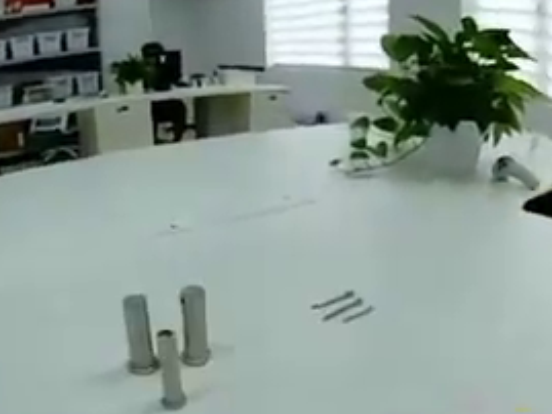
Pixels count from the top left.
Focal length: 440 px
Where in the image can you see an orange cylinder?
I'd need a view that shows the orange cylinder, and this one doesn't.
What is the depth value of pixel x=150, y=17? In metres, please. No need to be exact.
5.3 meters.
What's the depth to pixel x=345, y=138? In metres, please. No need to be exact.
It's about 1.3 meters away.
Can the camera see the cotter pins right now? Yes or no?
Yes.
